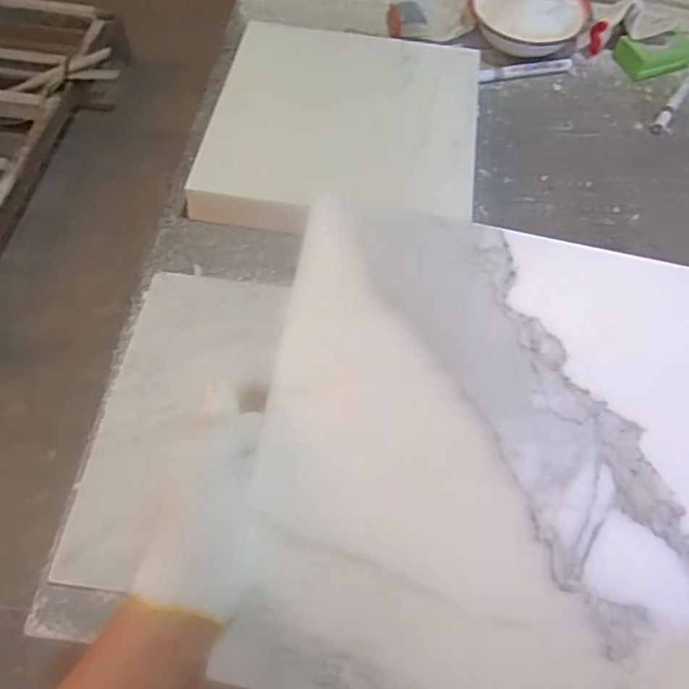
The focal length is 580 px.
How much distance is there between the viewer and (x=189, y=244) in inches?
24.58

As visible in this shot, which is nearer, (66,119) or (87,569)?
(87,569)

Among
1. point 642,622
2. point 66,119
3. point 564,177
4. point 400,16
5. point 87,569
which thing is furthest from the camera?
point 66,119

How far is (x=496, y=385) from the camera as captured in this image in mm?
347

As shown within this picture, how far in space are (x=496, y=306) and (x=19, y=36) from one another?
201.0cm

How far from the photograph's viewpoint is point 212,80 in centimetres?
74.8

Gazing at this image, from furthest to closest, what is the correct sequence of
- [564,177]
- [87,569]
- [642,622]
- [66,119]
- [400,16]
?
[66,119], [400,16], [564,177], [87,569], [642,622]

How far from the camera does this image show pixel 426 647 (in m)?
0.345

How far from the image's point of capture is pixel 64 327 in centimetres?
152.9

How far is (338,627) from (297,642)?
0.085 feet

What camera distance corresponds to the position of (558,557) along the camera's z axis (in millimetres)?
341

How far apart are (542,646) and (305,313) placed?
9.49 inches

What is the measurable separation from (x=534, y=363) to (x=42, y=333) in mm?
1442

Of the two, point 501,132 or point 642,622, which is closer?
point 642,622

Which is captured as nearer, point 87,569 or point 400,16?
point 87,569

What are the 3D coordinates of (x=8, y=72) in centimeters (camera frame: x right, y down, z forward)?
(-94.9, -76.9, 163.5)

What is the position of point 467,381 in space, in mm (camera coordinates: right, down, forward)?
(74, 22, 349)

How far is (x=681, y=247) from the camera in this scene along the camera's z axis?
25.74 inches

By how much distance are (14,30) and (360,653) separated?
2083 millimetres

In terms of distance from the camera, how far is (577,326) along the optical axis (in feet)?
1.122

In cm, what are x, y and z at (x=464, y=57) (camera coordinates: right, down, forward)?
(15.0, -36.0, 72.7)

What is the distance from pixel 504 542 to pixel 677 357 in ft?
0.492

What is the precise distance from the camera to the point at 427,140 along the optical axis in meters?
0.652
